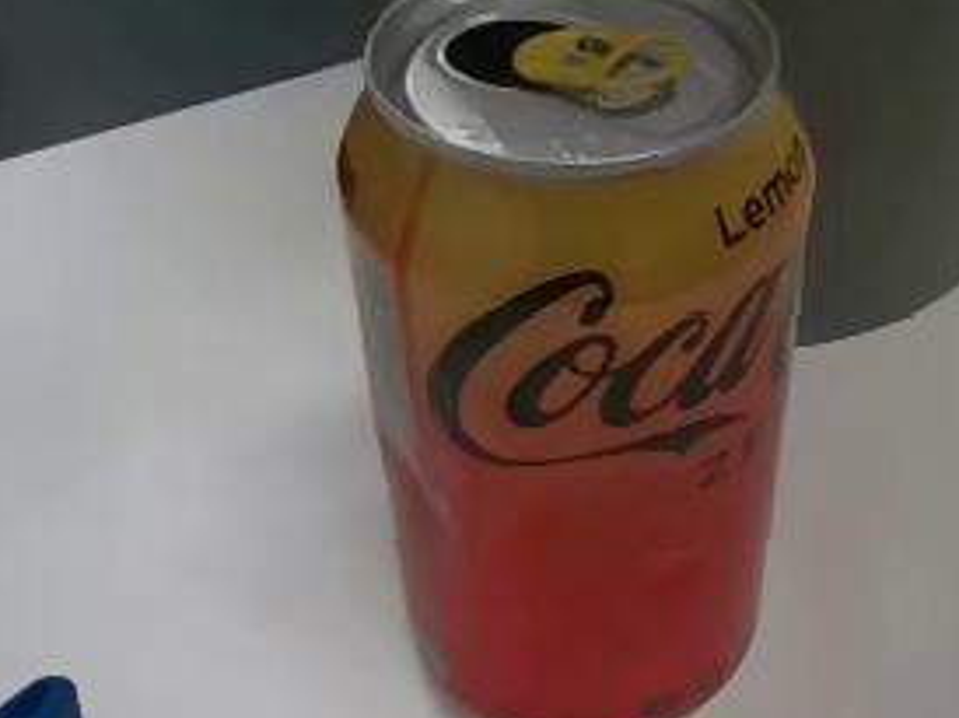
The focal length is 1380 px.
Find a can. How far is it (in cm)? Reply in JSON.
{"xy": [579, 348], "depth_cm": 17.2}
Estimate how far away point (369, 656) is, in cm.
25.7
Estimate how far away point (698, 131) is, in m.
0.170
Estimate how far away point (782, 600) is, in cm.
26.6
